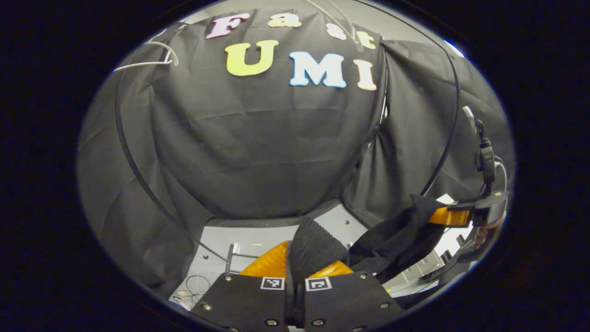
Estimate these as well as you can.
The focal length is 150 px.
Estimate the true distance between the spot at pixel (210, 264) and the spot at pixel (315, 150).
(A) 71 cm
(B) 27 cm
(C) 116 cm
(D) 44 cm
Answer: (C)
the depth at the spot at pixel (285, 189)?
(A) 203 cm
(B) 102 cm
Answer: (B)
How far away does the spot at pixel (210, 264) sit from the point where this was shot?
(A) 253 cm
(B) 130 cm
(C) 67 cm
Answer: (C)
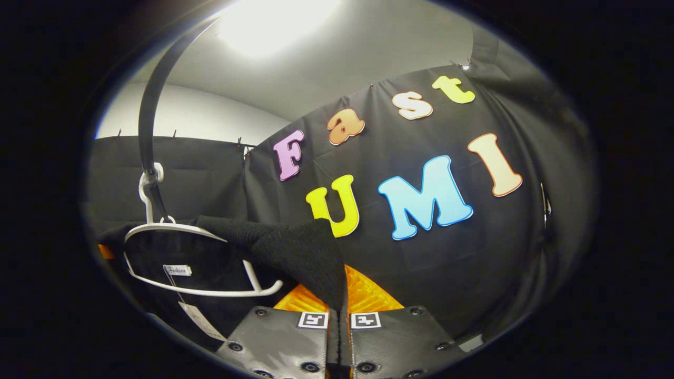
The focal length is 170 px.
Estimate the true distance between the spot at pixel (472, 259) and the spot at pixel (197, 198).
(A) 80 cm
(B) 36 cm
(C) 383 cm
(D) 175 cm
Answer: (D)
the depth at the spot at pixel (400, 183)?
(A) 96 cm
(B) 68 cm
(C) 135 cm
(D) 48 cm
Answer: (B)
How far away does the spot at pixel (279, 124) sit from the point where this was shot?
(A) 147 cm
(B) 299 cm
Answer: (B)
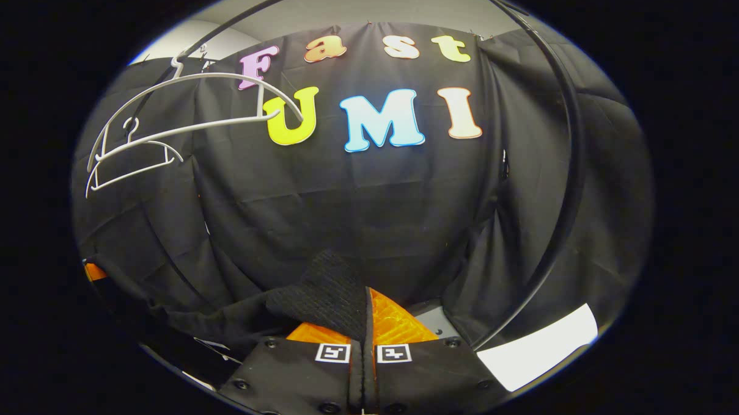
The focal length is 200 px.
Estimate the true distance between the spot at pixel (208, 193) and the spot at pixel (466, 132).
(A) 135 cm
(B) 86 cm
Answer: (A)
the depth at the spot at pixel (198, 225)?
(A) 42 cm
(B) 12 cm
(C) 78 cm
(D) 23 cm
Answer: (C)
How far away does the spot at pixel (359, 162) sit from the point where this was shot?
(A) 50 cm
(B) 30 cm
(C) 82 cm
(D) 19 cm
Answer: (C)
